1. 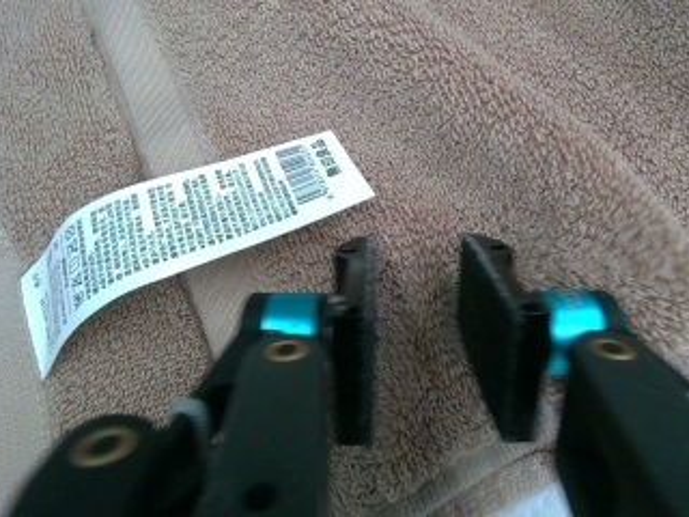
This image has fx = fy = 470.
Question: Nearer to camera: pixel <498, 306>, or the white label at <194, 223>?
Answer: Pixel <498, 306> sits closer.

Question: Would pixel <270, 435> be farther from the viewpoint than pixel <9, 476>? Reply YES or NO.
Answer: NO.

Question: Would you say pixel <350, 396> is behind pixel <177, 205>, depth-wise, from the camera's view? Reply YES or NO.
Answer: NO.

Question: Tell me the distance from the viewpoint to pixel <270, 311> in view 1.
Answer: It's roughly 3.4 inches from the lens.

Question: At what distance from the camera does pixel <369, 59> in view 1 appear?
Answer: The camera is 6.7 inches from pixel <369, 59> in view 1.

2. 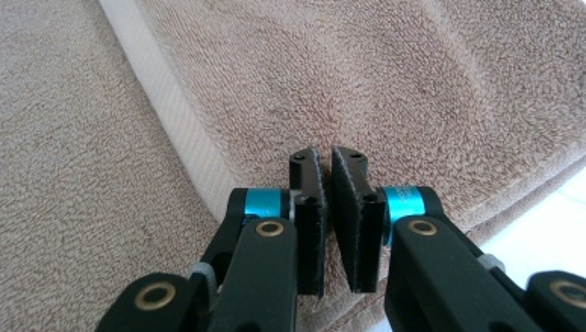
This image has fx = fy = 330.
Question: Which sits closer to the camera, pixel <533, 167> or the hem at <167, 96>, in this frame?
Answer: Pixel <533, 167> is closer to the camera.

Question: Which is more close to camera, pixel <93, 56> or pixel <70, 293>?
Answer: Pixel <70, 293>, I think.

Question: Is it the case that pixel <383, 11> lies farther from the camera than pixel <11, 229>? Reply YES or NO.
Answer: YES.

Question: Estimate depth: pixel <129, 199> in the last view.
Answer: It's 5.3 inches away.

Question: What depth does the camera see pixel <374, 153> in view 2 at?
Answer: 5.1 inches or so.

